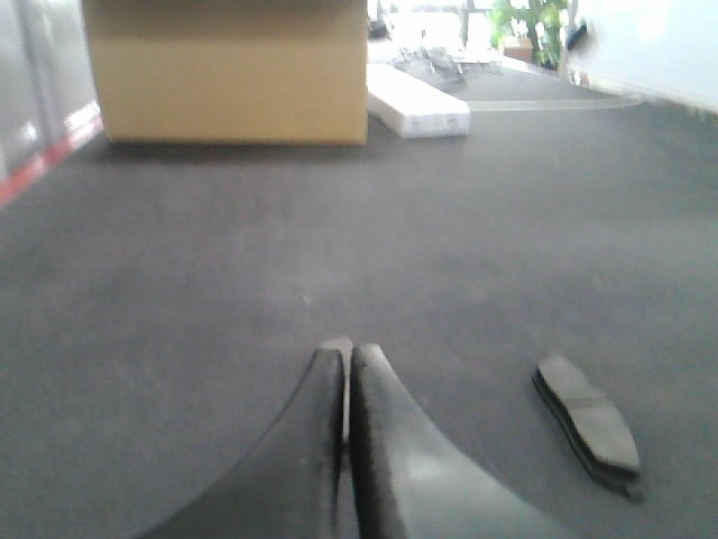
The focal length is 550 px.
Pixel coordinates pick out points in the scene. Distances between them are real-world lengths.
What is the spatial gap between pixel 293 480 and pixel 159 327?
16.28 inches

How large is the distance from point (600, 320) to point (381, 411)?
44.1cm

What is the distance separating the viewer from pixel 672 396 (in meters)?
0.39

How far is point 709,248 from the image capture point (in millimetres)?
611

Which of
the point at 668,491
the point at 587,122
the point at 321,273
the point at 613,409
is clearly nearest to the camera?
the point at 668,491

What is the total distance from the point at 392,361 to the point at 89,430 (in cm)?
20.9

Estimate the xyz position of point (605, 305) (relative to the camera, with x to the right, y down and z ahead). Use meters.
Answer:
(0.232, 0.054, 0.496)

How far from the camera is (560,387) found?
0.37 metres

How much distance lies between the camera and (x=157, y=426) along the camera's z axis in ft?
1.16

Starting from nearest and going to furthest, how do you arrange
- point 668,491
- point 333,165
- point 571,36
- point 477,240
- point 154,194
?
point 668,491 → point 477,240 → point 154,194 → point 333,165 → point 571,36

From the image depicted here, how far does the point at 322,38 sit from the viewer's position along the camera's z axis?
2.991 ft

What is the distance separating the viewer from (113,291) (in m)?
0.51

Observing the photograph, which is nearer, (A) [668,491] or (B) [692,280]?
(A) [668,491]

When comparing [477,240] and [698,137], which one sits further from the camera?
[698,137]

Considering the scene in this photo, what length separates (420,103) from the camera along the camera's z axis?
1.09m

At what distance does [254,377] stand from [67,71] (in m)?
0.91

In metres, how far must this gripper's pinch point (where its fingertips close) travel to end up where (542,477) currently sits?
0.25

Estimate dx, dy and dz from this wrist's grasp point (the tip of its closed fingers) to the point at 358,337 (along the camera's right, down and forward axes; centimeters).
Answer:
(1.1, 4.4, 32.5)

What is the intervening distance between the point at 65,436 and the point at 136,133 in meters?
0.72

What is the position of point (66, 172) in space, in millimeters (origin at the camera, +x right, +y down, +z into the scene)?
(-410, -108, 822)

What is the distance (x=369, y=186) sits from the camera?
786 mm

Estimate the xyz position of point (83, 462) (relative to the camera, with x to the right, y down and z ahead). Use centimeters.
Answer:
(-15.4, 12.7, 32.8)

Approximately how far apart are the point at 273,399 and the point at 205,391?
0.05m

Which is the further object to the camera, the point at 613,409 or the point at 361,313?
the point at 361,313

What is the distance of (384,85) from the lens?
1265 millimetres

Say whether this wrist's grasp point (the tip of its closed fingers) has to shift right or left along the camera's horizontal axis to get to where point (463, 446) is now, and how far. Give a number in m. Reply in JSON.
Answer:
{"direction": "right", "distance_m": 0.073}

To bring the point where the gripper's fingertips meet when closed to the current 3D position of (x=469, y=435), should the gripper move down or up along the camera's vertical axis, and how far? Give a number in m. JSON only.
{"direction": "down", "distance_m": 0.089}
